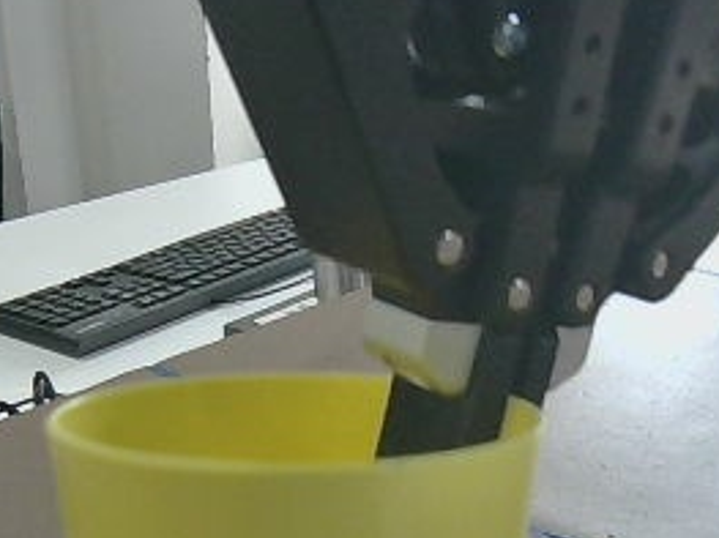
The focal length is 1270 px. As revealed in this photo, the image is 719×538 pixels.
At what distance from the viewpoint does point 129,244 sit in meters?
1.394

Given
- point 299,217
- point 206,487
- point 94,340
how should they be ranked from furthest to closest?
1. point 94,340
2. point 299,217
3. point 206,487

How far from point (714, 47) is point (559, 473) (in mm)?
450

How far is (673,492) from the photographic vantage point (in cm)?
64.5

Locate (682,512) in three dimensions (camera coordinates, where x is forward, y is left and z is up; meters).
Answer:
(0.626, -0.161, -0.121)

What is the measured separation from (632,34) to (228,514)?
11.1 cm

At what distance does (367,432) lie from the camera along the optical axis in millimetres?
269

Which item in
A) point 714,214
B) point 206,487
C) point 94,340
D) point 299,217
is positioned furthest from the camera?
point 94,340

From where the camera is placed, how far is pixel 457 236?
0.731ft

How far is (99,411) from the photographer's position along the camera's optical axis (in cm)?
24.3

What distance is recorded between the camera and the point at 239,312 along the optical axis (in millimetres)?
1180

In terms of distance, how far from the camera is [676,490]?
0.648m

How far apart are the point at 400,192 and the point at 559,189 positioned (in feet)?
0.106

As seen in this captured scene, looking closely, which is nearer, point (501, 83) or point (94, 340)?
point (501, 83)

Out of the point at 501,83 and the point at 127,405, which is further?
the point at 127,405

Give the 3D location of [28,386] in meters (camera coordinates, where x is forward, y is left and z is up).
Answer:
(1.028, 0.268, -0.095)

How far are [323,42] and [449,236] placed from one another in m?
0.040

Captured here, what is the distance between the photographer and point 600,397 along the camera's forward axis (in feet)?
2.492

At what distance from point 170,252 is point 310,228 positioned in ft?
3.523

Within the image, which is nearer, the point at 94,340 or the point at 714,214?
the point at 714,214

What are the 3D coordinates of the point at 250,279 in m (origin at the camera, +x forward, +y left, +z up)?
(1.226, 0.105, -0.011)

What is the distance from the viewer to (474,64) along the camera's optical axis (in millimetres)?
222
